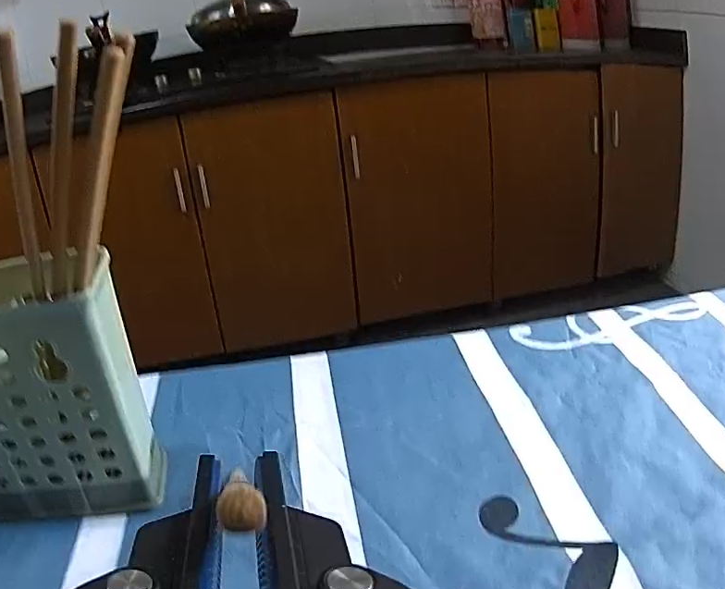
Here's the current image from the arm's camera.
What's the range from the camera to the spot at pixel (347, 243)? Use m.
1.533 m.

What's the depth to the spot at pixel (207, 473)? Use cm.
10.8 cm.

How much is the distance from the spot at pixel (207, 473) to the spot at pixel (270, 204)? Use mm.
1368 mm.

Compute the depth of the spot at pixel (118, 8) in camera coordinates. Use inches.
63.3 in.

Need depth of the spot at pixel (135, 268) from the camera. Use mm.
1409 mm.

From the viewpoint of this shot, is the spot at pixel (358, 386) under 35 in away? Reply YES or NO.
YES.

